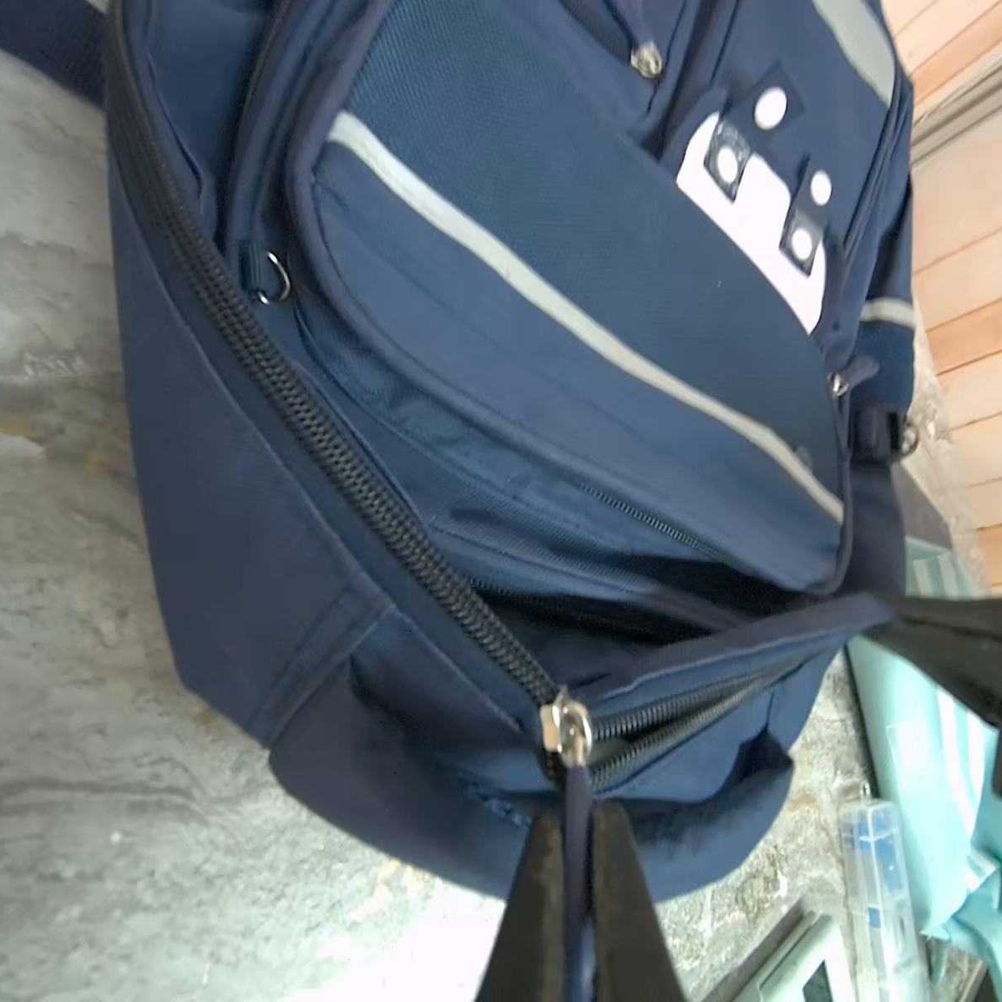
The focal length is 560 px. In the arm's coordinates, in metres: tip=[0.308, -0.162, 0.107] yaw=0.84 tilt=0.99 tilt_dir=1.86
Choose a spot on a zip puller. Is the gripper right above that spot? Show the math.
Zip puller: pixel (566, 721)
Spot straight below the gripper: (365, 789)
Error right in the picture: about 0.001 m
Error up in the picture: about 0.017 m
Picture right, in the arm's axes = (cos(yaw), sin(yaw)) = (cos(0.84), sin(0.84)) = (0.667, 0.745)
Picture up, in the arm's axes = (-sin(yaw), cos(yaw)) = (-0.745, 0.667)
Move = error right * picture right + error up * picture up = 0.001 * (0.667, 0.745) + 0.017 * (-0.745, 0.667) = (-0.012, 0.012) m
New position = tip + move = (0.308, -0.162) + (-0.012, 0.012) = (0.296, -0.150) m
Distance to move = sqrt((-0.012)^2 + 0.012^2) = 0.017 m
Lined up (within 0.02 m)? 0.017 < 0.02, so yes
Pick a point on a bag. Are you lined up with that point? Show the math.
Bag: pixel (516, 315)
Spot straight below the gripper: (365, 789)
Error right in the picture: about 0.001 m
Error up in the picture: about 0.111 m
Picture right, in the arm's axes = (cos(yaw), sin(yaw)) = (cos(0.84), sin(0.84)) = (0.667, 0.745)
Picture up, in the arm's axes = (-sin(yaw), cos(yaw)) = (-0.745, 0.667)
Move = error right * picture right + error up * picture up = 0.001 * (0.667, 0.745) + 0.111 * (-0.745, 0.667) = (-0.082, 0.075) m
New position = tip + move = (0.308, -0.162) + (-0.082, 0.075) = (0.226, -0.087) m
Distance to move = sqrt((-0.082)^2 + 0.075^2) = 0.111 m
Lined up (within 0.02 m)? 0.111 >= 0.02, so no
